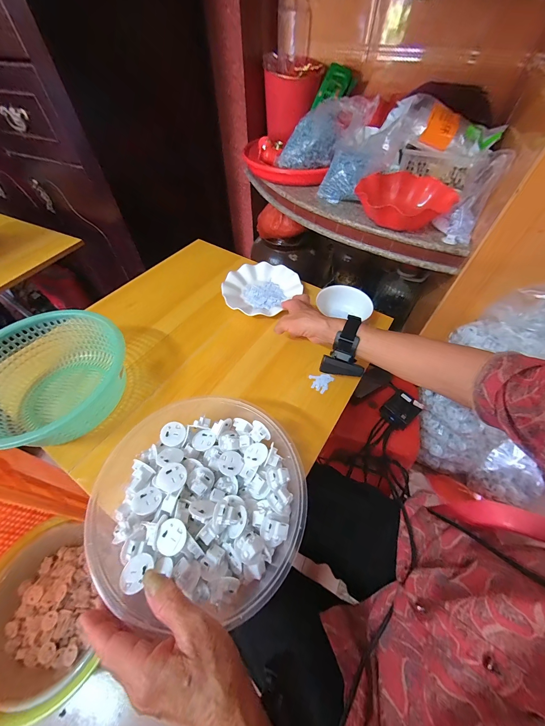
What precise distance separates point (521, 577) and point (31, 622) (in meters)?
0.940

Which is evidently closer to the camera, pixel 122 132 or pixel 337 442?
pixel 337 442

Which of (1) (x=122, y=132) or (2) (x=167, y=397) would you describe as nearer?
(2) (x=167, y=397)

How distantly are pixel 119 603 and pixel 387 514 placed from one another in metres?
0.362

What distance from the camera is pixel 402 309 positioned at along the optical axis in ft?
3.584

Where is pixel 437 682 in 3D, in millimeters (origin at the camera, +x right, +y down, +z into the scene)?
(158, 305, 251)

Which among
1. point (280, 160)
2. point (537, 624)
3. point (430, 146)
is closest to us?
point (537, 624)

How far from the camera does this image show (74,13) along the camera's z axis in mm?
729

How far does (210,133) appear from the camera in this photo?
3.240 ft

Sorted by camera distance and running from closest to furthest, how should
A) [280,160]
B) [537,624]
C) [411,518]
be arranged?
1. [537,624]
2. [411,518]
3. [280,160]

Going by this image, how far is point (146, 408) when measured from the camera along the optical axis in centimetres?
45.7

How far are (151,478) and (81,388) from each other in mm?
257

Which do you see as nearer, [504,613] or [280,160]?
[504,613]

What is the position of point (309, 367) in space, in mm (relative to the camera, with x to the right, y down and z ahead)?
(72, 9, 512)

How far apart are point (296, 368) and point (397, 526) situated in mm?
298

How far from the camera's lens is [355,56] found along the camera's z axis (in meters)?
0.946

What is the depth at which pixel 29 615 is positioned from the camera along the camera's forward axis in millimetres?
600

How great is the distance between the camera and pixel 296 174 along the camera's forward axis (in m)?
0.775

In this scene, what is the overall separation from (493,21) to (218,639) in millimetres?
1384

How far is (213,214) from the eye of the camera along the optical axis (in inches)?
49.87

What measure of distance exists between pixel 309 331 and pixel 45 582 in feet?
2.818

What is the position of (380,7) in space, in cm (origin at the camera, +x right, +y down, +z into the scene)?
(34.0, -111.8, 82.8)

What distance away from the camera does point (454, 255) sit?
1.993 ft
